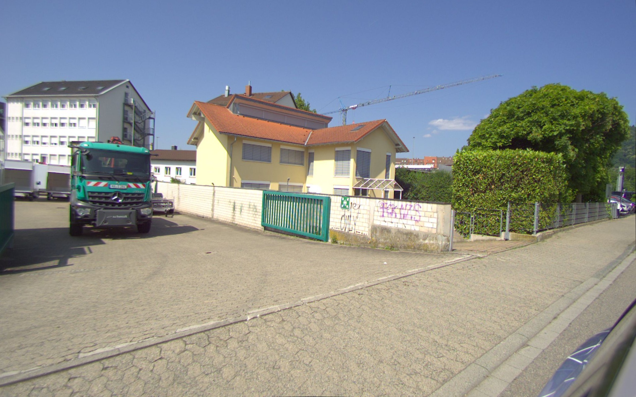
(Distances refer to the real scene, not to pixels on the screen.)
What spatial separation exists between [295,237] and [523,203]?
7703mm

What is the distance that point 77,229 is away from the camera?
11.2 meters

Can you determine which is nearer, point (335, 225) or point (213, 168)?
point (335, 225)

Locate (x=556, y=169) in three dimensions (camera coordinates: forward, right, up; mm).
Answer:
(10510, 7743, 764)

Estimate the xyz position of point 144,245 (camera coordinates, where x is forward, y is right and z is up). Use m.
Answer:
(9.74, -5.02, -1.45)

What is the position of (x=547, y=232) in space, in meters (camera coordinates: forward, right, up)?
(10.56, 7.50, -1.16)

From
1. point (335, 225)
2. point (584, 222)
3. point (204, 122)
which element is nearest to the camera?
point (335, 225)

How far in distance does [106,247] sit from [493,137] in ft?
45.3

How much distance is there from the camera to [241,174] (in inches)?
1082

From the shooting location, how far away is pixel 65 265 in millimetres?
6846

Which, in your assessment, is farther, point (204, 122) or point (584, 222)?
point (204, 122)

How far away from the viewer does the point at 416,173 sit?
34095 mm

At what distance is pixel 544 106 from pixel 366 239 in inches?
332

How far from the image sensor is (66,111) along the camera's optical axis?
187 ft

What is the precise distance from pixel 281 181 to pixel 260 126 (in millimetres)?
5182

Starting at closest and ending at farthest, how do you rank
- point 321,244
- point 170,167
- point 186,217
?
point 321,244
point 186,217
point 170,167

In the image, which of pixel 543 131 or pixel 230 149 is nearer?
pixel 543 131

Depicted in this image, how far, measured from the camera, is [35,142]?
194 ft

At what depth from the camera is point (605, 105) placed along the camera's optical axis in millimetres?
12630

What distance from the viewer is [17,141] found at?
5961 cm

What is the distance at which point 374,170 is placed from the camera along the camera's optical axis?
29.1 meters

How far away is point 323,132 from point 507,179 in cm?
2254

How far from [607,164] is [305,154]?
863 inches
